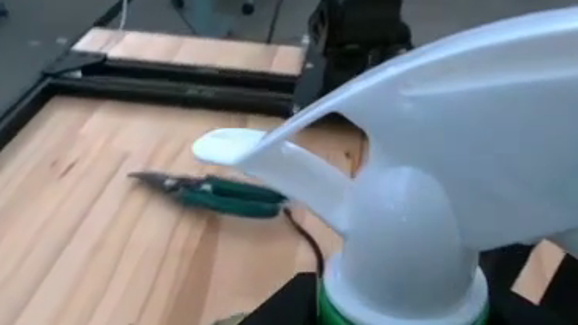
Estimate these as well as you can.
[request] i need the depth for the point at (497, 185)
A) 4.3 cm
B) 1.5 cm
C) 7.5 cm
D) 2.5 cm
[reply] C
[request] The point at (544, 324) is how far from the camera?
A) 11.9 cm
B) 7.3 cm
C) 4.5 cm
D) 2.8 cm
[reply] B
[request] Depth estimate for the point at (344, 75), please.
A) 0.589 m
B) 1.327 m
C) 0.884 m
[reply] A
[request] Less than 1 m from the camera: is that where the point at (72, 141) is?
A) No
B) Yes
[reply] B
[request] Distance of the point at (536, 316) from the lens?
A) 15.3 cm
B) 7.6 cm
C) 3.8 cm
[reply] B
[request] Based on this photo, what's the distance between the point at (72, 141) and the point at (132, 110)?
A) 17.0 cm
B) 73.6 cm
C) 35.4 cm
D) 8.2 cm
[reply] D
